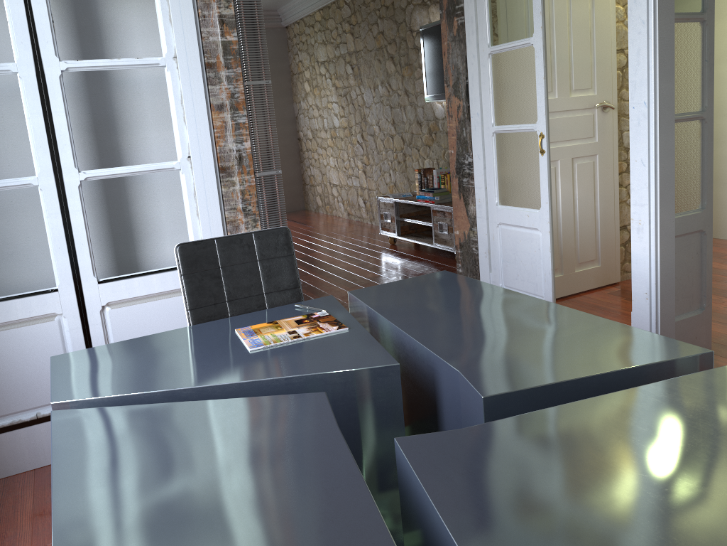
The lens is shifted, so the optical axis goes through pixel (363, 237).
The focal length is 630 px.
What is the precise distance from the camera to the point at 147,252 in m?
3.02

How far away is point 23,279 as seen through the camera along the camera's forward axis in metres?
2.80

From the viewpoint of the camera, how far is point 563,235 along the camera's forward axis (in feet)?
13.5

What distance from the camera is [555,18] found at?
12.7 ft

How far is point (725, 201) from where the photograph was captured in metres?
5.36

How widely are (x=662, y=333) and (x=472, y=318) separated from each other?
133 centimetres

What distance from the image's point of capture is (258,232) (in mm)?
2320

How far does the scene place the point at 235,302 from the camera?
225cm

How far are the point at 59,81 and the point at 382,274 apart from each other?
328cm

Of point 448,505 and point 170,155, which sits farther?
point 170,155

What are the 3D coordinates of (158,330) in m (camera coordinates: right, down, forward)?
(-0.90, 0.40, 2.75)

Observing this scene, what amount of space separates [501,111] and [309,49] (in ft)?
19.3

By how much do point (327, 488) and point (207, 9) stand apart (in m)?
2.19

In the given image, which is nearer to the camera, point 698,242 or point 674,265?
point 674,265

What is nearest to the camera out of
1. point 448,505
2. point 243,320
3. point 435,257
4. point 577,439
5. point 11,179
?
point 448,505

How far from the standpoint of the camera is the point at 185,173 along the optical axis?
2710 millimetres

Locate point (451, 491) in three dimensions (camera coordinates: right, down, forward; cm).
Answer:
(15, 42, 105)

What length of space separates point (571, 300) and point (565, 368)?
2802 mm

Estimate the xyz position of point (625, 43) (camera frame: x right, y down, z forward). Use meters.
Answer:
(1.76, -1.30, 4.21)

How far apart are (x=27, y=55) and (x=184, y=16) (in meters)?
0.62

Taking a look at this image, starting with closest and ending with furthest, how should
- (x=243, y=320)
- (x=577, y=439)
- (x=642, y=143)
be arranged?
(x=577, y=439) < (x=243, y=320) < (x=642, y=143)

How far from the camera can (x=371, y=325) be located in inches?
84.0
